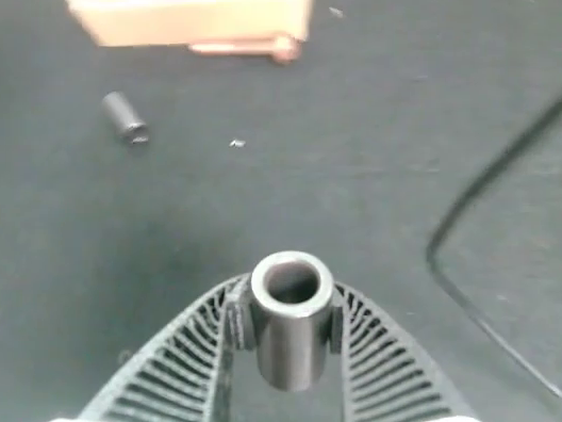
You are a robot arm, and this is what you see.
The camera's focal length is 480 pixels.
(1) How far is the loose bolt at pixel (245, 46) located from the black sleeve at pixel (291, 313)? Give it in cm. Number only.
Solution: 26.7
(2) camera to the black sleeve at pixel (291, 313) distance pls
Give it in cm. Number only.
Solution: 10.8
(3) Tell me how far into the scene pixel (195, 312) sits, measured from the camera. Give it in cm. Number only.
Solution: 11.3
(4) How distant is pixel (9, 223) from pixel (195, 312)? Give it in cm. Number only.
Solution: 26.2
